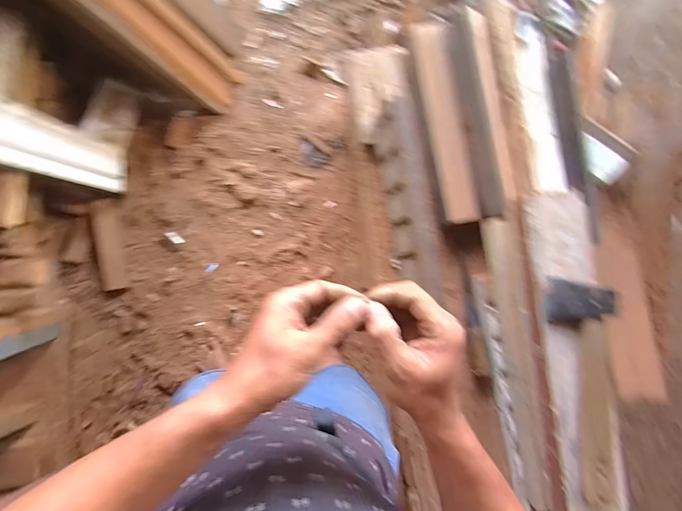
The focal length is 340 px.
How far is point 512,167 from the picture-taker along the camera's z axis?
27.20 inches

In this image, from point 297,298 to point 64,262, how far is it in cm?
133.9

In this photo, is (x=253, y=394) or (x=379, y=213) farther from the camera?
(x=379, y=213)

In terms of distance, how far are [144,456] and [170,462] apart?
0.061 ft

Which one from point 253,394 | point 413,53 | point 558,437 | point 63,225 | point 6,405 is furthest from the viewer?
point 63,225

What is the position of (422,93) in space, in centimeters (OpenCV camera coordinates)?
(18.1, -36.0, 76.0)

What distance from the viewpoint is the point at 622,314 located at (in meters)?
0.882

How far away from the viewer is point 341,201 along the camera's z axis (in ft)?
4.408

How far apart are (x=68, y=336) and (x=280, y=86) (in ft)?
3.949

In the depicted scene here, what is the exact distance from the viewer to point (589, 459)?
55.6 cm

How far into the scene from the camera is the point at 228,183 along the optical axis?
131.0 cm

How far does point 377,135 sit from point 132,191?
1.007 meters

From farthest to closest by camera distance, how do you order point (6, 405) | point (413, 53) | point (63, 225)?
point (63, 225), point (6, 405), point (413, 53)

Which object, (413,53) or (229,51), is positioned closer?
(413,53)

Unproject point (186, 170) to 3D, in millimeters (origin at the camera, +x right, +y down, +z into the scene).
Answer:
(-577, -316, 1278)

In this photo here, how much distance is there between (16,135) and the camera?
2.817 feet

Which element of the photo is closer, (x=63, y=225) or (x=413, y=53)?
(x=413, y=53)

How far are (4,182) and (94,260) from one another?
1.364 feet

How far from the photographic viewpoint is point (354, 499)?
0.321 metres

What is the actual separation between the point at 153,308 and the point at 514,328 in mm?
1235

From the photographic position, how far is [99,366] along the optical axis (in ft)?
4.146

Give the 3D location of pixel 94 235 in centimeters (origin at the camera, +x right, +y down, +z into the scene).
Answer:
(-89.3, -7.2, 124.1)

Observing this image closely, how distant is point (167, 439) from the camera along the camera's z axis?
251mm
